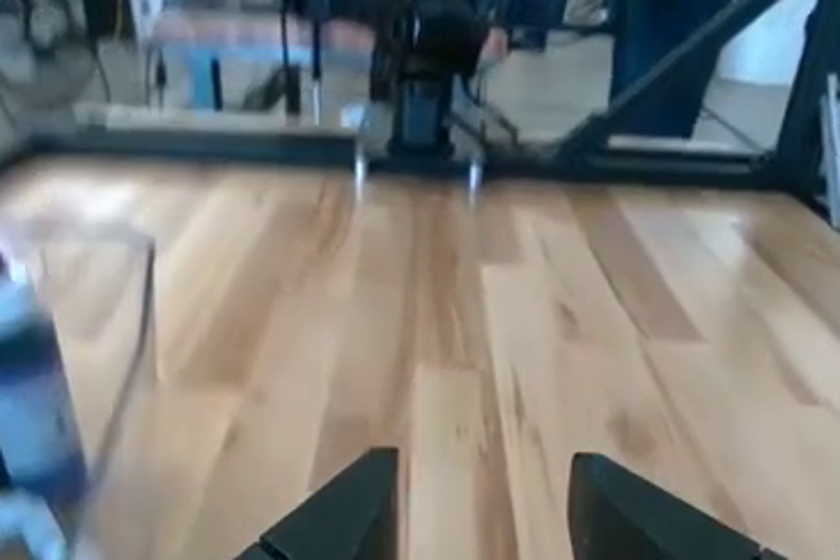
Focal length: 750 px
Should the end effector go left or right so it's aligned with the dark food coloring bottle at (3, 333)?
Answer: left
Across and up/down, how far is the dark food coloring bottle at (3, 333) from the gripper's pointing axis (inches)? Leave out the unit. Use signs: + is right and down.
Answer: -6.4, 1.0
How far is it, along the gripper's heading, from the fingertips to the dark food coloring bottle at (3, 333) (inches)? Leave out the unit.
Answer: 6.0
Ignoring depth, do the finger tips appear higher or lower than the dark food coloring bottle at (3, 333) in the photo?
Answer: lower
